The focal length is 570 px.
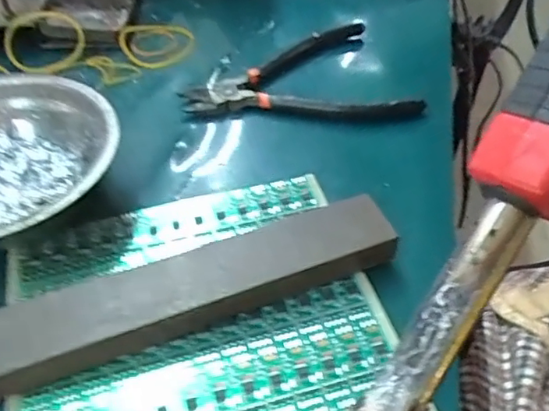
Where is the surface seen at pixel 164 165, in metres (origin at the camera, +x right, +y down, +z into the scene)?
(-0.065, -0.024, 0.334)

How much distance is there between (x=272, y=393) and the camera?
0.236 meters

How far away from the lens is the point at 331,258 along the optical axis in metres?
0.260

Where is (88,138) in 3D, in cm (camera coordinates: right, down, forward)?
(-10.6, -3.8, 32.3)

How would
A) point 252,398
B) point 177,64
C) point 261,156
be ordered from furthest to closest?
point 177,64 → point 261,156 → point 252,398

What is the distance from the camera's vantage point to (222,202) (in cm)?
30.9

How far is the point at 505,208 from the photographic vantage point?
0.173m

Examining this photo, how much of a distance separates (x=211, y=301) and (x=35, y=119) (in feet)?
0.566

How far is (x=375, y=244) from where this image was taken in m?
0.266

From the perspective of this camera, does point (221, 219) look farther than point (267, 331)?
Yes

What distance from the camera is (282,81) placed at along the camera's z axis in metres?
0.395

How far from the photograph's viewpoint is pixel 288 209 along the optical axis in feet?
1.008

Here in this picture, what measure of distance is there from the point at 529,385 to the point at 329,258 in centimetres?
13.6

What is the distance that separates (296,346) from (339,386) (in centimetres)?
2.6

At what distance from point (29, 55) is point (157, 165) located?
165 millimetres

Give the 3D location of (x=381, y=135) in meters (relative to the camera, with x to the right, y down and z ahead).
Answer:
(0.067, -0.043, 0.353)

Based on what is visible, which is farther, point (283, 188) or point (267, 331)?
point (283, 188)

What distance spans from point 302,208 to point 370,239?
0.054 m

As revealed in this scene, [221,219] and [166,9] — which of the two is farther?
[166,9]

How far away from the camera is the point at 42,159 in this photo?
1.011ft

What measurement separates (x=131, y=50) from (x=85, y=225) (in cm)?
16.6

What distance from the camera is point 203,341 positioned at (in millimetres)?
252

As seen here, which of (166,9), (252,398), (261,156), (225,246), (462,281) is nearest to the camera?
(462,281)
